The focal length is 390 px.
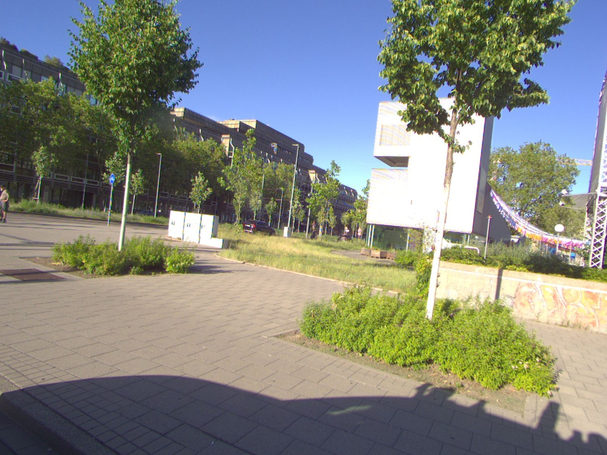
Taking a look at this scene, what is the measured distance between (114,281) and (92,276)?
73cm

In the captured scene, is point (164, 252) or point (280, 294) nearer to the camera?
point (280, 294)

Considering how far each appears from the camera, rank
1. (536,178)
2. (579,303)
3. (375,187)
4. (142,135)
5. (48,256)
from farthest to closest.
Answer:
(536,178) → (375,187) → (48,256) → (142,135) → (579,303)

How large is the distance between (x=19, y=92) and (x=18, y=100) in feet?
3.35

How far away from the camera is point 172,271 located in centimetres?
875

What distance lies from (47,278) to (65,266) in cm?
156

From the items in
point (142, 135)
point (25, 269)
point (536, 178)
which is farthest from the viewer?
point (536, 178)

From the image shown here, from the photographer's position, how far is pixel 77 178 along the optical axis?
66994 millimetres

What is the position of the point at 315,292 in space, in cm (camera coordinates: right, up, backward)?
(27, -133, -819)

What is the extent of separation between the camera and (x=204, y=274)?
359 inches

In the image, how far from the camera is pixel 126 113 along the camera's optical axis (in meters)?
8.90

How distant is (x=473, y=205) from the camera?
30.5m

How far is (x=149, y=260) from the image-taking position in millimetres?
8719

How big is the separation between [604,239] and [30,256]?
1867cm

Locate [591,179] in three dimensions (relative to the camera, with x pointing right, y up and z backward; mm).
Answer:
(12793, 2051, -16342)

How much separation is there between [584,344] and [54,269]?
385 inches

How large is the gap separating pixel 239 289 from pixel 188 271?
1.89 metres

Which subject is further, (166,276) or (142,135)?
(142,135)

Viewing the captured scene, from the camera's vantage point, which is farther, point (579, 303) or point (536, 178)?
point (536, 178)

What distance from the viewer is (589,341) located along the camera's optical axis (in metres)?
6.20

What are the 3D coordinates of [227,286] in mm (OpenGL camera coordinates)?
(-1488, -1142, -7766)

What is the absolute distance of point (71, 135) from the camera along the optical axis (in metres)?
54.1

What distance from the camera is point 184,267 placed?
8755 mm
